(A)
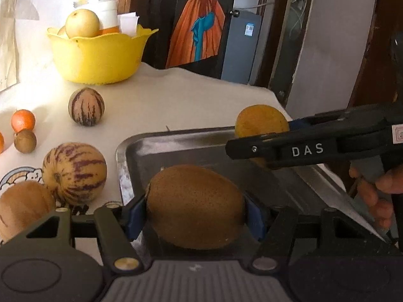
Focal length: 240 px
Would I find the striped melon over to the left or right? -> left
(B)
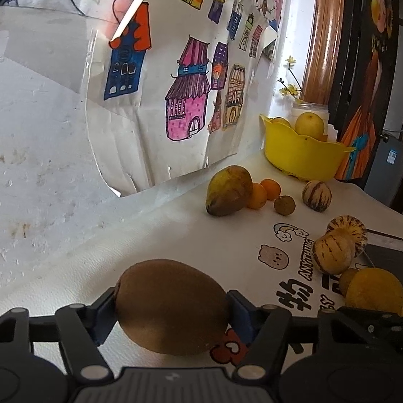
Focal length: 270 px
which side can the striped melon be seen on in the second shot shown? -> right
